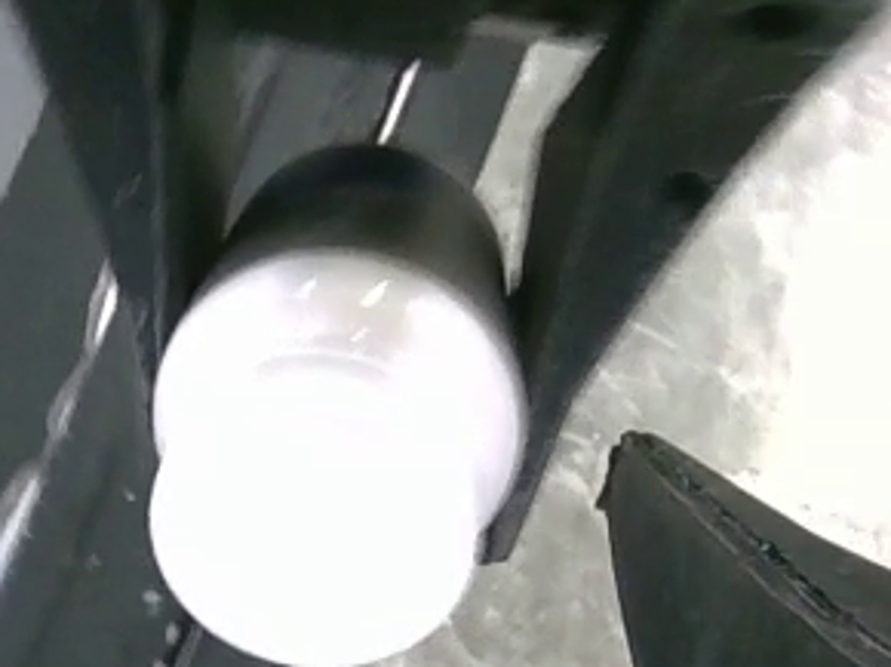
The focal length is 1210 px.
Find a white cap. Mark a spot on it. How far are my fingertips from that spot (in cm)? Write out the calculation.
Where the fingertips would meet: at (293, 463), depth ≈ 14.9 cm
White cap: at (336, 394), depth ≈ 13.5 cm
Forward = object depth - fingertip depth = 13.5 - 14.9 = -1.4 cm
Right of the fingertips ≈ 0.5 cm
Down from the fingertips ≈ -0.9 cm
Total distance = sqrt(forward^2 + right^2 + down^2) = sqrt((-1.4)^2 + 0.5^2 + (-0.9)^2) = 1.7 cm
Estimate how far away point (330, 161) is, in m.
0.20
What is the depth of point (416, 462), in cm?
13.6
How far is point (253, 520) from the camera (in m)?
0.14
